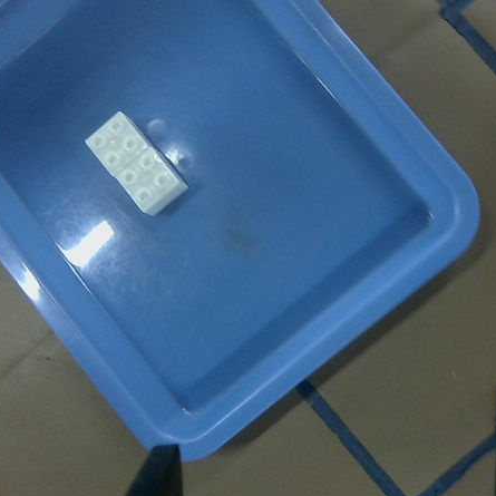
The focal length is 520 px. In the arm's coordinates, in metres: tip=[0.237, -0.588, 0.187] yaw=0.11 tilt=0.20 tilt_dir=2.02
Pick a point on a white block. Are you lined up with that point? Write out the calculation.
White block: at (118, 144)
Going straight down, the gripper lands at: (336, 374)
Error right in the picture ~ -0.139 m
Error up in the picture ~ 0.156 m
Picture right, in the arm's axes = (cos(yaw), sin(yaw)) = (cos(0.11), sin(0.11)) = (0.994, 0.110)
Picture up, in the arm's axes = (-sin(yaw), cos(yaw)) = (-0.110, 0.994)
Move = error right * picture right + error up * picture up = -0.139 * (0.994, 0.110) + 0.156 * (-0.110, 0.994) = (-0.155, 0.140) m
Goal = tip + move = (0.237, -0.588) + (-0.155, 0.140) = (0.082, -0.448) m
Length of the move = sqrt((-0.155)**2 + 0.140**2) = 0.209 m
Lined up (within 0.02 m)? 0.209 >= 0.02, so no
